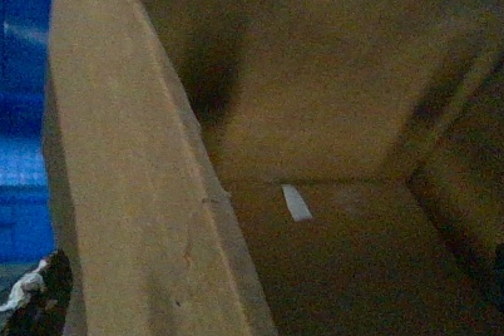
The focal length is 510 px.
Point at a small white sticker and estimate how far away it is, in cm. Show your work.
Position in the image: (299, 208)
Edge pixels: (286, 184), (304, 219)
Size in pixels = sqrt((304 - 286)^2 + (219 - 184)^2) = 39 px
Real size: about 3.1 cm
Distance = focal length * real size / size in pixels = 510 * 3.1 / 39 = 40.5 cm
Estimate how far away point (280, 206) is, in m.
0.389
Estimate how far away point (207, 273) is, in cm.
10.2
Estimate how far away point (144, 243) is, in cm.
13.5
